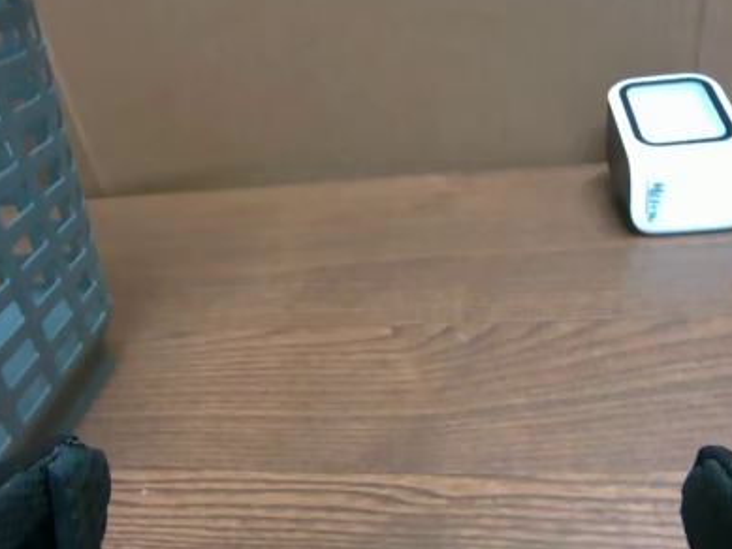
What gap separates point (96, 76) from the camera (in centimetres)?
66.9

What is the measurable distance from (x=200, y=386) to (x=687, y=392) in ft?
0.939

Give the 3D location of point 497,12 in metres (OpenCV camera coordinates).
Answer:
(0.121, -0.240, 0.546)

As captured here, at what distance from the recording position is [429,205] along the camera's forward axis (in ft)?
1.853

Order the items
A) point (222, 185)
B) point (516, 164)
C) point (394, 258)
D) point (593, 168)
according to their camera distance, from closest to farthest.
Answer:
point (394, 258) < point (593, 168) < point (516, 164) < point (222, 185)

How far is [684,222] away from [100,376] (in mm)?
431

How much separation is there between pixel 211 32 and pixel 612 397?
51.4 cm

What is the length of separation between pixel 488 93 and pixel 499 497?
1.367ft

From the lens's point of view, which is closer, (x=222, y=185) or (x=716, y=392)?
(x=716, y=392)

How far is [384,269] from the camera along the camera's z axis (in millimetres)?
478

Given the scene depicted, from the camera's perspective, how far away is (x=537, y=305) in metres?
0.410

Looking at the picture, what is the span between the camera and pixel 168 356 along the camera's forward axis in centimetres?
42.2

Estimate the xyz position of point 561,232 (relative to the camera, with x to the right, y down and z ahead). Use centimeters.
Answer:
(15.9, -3.4, 48.9)

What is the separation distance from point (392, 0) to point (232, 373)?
0.374 m

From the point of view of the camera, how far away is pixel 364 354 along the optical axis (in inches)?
15.52

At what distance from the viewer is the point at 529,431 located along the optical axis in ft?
1.044

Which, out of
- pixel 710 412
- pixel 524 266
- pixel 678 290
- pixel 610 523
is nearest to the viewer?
pixel 610 523

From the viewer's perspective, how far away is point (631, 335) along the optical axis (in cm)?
36.9

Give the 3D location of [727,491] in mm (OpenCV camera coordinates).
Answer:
(50, 30, 83)

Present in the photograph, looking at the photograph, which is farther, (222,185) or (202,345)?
(222,185)

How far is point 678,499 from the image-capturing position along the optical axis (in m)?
0.271

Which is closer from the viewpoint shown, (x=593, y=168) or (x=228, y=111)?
(x=593, y=168)

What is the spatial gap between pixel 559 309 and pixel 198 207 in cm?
39.6
